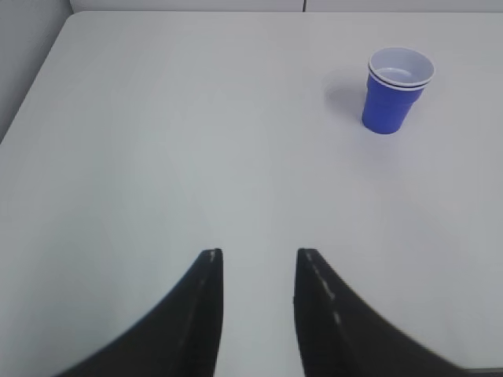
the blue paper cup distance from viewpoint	47 centimeters
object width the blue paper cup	6 centimeters
